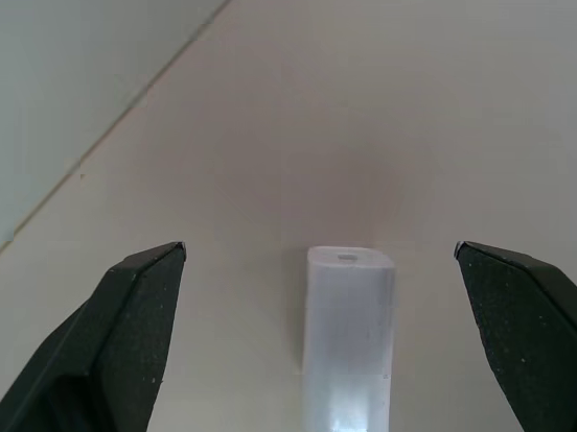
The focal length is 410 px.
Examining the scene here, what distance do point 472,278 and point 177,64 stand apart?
4.53 inches

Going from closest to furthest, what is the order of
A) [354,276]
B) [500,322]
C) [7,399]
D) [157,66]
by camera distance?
[7,399]
[500,322]
[354,276]
[157,66]

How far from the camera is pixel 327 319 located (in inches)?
4.35

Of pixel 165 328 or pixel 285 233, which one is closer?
pixel 165 328

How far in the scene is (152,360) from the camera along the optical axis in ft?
0.253

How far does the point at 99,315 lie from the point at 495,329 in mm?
77

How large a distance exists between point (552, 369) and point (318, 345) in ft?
0.190

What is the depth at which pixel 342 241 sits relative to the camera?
134 millimetres

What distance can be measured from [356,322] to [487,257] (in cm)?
3.7

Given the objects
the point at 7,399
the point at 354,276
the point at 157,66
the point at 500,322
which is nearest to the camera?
the point at 7,399

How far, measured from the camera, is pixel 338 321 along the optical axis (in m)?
0.110

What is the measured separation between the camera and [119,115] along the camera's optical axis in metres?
0.144

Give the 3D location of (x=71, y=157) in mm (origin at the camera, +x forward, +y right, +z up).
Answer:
(146, -78, 21)

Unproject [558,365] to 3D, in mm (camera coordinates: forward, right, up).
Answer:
(66, 44, -24)

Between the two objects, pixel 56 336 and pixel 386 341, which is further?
pixel 386 341

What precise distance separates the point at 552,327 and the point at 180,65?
5.14 inches

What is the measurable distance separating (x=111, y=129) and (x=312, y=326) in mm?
97

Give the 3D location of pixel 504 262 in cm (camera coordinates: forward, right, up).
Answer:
(8.4, 4.4, -1.0)

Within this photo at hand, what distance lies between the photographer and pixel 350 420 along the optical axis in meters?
0.111

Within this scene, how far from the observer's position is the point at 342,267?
0.357 ft

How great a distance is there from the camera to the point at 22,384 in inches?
2.27

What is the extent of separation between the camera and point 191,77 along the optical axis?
142 millimetres

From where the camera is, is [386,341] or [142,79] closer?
[386,341]
